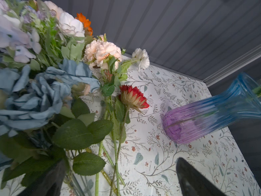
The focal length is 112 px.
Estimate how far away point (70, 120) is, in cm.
14.0
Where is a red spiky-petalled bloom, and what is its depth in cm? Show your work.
Pixel: (133, 99)
Endpoints: (125, 105), (140, 91)
Size in the image = sqrt((140 - 125)^2 + (105 - 91)^2) = 21 px
True size: about 5.5 cm
Depth = focal length * true size / size in the image = 112 * 5.5 / 21 = 29.3 cm
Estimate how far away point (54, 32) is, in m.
0.188
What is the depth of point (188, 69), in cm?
63.0
